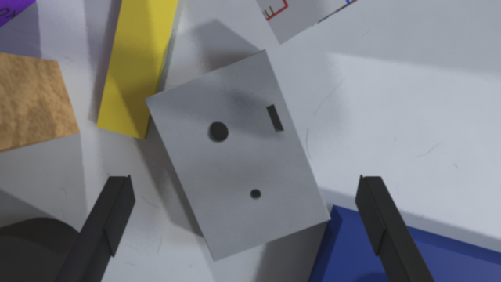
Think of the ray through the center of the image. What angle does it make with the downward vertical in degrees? 8
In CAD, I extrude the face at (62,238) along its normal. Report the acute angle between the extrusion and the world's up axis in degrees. 81
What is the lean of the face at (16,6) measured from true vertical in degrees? 0
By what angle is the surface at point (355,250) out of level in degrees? 0
